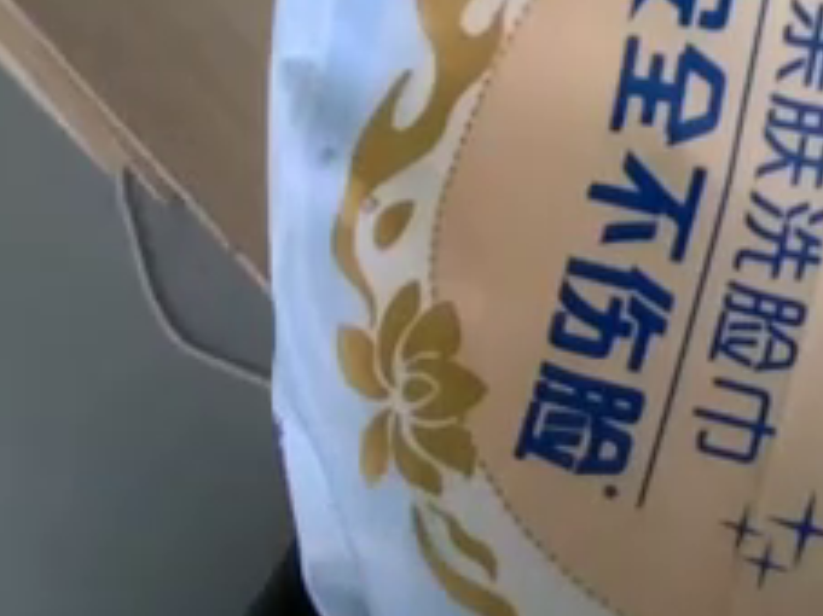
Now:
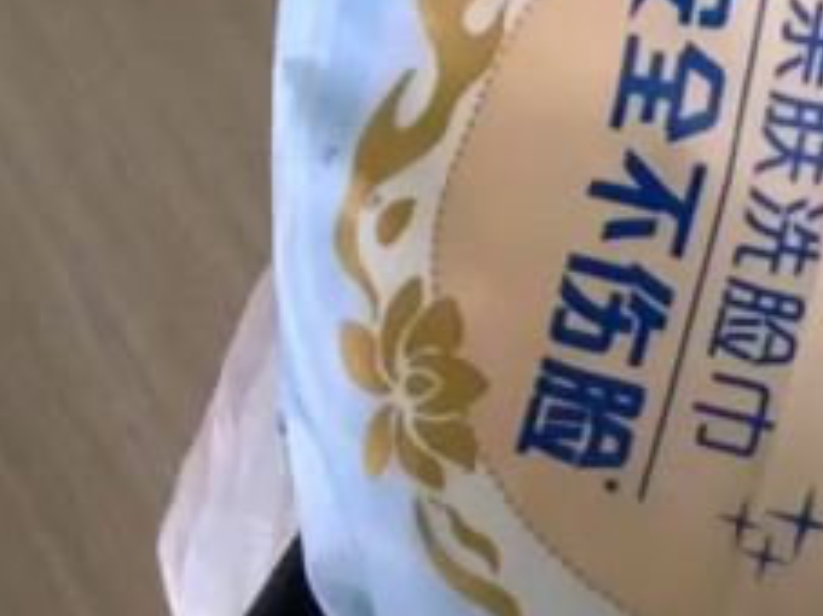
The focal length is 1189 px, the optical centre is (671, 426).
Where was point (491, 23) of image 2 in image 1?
moved
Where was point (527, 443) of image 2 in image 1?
moved
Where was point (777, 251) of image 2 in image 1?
moved
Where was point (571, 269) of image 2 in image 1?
moved
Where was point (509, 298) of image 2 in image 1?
moved
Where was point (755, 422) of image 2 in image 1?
moved
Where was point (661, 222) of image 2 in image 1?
moved
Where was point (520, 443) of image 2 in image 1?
moved
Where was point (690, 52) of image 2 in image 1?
moved
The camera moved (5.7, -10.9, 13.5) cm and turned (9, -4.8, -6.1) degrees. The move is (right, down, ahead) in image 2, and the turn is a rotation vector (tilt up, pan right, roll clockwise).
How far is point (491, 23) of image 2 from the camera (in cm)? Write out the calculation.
Same point in image 1: it moved, so can't triangulate
Estimated depth ≈ 7.0 cm
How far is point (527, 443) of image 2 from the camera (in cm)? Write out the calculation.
Same point in image 1: it moved, so can't triangulate
Estimated depth ≈ 7.1 cm
